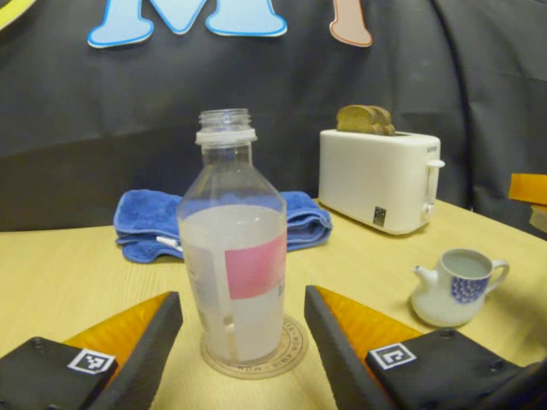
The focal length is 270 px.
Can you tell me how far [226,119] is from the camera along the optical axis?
0.389ft

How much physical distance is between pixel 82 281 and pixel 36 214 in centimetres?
26.6

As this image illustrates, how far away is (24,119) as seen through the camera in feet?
0.96

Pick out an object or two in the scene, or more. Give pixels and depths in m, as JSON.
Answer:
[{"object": "toaster", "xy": [379, 179], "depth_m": 0.376}, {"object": "table", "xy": [43, 289], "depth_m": 0.222}, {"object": "blue towel", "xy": [149, 224], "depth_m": 0.341}]

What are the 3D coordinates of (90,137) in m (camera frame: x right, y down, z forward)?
(-0.319, -0.129, 0.358)

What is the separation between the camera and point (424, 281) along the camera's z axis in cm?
19.6

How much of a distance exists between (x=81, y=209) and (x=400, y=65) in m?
0.77

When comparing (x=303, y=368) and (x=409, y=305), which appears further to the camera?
(x=409, y=305)

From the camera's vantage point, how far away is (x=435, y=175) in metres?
0.34

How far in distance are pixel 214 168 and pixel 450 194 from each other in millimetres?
745

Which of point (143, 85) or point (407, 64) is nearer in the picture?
point (143, 85)

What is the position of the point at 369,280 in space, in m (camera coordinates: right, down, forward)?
(0.117, 0.104, 0.287)

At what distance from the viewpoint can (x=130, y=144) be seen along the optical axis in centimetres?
38.7

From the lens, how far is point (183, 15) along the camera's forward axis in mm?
333

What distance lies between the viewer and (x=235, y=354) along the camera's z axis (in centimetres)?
15.6

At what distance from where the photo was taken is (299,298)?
26.1 centimetres

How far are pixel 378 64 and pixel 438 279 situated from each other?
51.3cm
